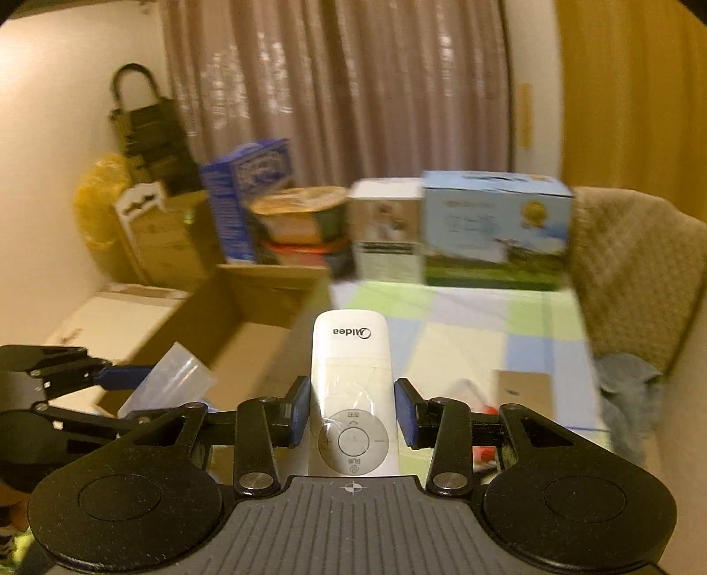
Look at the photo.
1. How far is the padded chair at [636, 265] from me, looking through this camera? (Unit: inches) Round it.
Approximately 21 inches
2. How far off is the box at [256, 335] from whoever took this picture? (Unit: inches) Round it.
Approximately 23 inches
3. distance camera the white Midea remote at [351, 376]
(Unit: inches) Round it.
Approximately 6 inches
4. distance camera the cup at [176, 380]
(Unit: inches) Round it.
Approximately 7 inches
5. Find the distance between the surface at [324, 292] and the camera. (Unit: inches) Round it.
Approximately 19 inches
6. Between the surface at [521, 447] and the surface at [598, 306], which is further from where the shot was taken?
The surface at [598, 306]
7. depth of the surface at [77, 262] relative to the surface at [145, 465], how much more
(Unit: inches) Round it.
Approximately 49 inches
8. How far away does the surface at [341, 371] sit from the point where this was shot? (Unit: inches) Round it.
Approximately 6 inches
